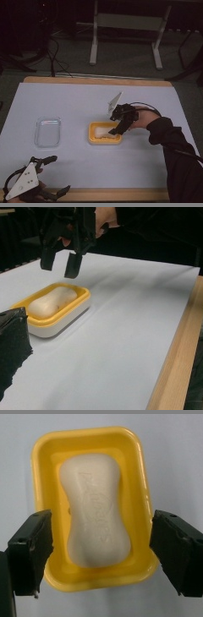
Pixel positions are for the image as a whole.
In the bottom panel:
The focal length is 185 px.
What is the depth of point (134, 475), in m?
0.157
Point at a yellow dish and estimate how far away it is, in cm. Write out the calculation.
Pixel: (93, 439)
Edge pixels: (83, 429), (104, 586)
Span in the image = √((104 − 83)² + (586 − 429)²) = 158 px
Real span ≈ 12.6 cm
Distance = focal length × real span ÷ span in the image = 185 × 12.6 ÷ 158 = 14.8 cm
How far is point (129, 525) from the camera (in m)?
0.166
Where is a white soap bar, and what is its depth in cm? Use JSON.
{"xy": [96, 510], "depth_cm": 13.8}
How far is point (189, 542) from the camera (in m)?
0.066
